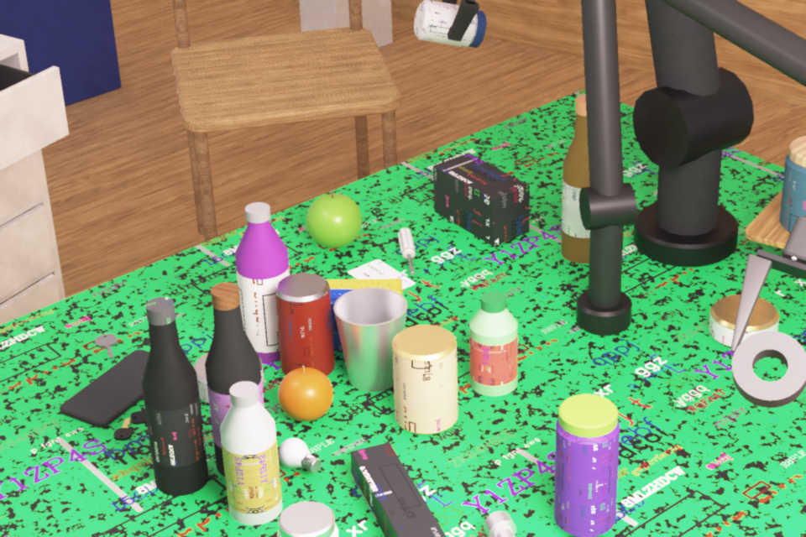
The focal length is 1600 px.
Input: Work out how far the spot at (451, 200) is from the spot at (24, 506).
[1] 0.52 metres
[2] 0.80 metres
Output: [2] 0.80 metres
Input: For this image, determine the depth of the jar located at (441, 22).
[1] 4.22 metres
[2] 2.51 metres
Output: [2] 2.51 metres
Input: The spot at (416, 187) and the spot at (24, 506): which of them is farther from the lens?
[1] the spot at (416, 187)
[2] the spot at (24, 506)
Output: [1] the spot at (416, 187)
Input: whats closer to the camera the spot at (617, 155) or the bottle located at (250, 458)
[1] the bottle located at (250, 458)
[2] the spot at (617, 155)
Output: [1] the bottle located at (250, 458)
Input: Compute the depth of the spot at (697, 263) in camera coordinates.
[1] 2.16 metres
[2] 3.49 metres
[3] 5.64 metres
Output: [1] 2.16 metres
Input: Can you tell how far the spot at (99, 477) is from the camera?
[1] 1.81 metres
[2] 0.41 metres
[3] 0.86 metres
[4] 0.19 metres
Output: [1] 1.81 metres
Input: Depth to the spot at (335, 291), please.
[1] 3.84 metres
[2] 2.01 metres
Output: [2] 2.01 metres
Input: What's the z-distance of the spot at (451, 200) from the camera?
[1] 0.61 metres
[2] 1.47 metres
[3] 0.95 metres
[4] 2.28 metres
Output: [4] 2.28 metres
